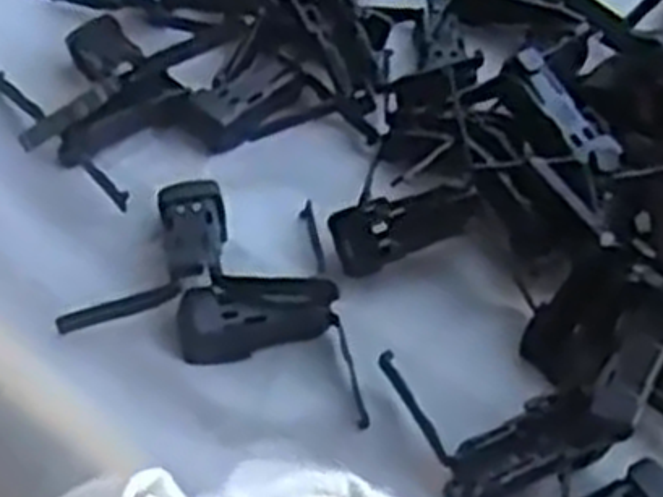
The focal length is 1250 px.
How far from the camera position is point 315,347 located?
14.96 inches

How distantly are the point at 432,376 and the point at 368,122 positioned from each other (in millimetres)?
106

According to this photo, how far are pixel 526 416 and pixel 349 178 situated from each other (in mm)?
107

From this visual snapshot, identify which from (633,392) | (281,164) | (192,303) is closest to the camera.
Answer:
(633,392)

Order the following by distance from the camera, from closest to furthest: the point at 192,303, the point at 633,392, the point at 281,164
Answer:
the point at 633,392, the point at 192,303, the point at 281,164

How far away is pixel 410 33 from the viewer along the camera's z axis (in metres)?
0.459

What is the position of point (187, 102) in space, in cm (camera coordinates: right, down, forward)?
(-5.0, -5.0, 42.8)

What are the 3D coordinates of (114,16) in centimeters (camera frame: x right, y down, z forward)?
(-7.9, -8.4, 44.9)

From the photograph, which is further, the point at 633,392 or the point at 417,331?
the point at 417,331

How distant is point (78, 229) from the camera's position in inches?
15.82

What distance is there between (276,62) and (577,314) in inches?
5.67

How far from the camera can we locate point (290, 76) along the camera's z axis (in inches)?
17.20

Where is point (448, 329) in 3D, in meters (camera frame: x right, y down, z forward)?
(0.036, 0.025, 0.386)

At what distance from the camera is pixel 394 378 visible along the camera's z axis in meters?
0.362

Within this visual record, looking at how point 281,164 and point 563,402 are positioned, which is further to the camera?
point 281,164

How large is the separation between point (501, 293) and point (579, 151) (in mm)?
51

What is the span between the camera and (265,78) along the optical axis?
434mm

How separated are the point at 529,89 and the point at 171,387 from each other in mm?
149

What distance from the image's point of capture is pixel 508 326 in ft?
1.283

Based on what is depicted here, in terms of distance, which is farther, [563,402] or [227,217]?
[227,217]

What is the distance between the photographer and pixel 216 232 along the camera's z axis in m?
0.391

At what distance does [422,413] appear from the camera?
1.161 ft

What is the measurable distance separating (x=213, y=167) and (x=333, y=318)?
0.244ft
